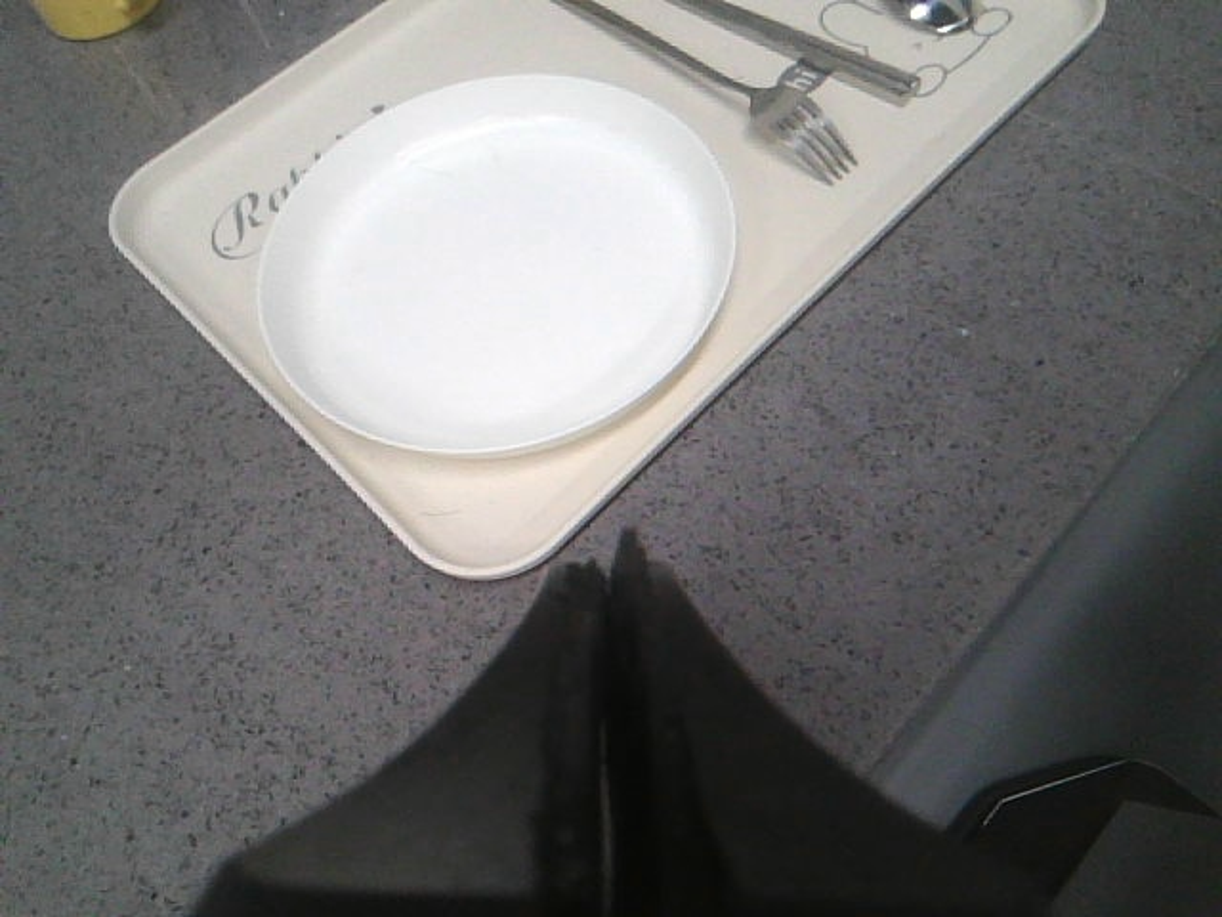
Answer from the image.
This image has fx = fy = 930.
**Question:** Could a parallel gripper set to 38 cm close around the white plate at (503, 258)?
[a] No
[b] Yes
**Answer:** b

